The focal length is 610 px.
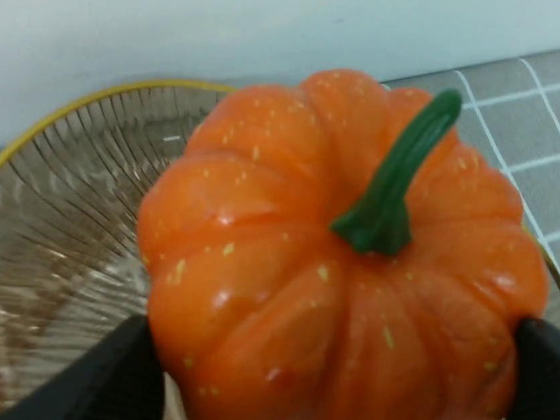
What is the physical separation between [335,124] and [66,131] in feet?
0.51

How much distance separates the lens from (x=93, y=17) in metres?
0.21

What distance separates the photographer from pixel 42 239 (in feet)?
0.76

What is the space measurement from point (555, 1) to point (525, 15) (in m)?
0.02

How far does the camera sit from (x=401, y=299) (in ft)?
0.32

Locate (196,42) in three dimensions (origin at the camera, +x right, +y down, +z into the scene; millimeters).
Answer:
(-32, -65, 241)

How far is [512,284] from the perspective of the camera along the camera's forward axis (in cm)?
10.5

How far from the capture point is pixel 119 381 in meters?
0.10

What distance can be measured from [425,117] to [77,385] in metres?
0.07

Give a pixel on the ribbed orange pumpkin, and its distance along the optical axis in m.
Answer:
(335,259), 0.099 m

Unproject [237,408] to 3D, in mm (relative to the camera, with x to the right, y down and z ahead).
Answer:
(-6, 29, 88)

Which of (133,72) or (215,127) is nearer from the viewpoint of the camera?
(215,127)

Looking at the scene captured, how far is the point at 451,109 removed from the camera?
4.07 inches

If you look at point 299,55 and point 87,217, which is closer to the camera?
point 87,217

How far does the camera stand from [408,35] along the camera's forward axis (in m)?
0.29

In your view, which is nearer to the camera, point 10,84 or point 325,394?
point 325,394

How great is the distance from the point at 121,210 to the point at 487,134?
0.20 metres

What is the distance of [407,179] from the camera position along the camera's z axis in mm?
101
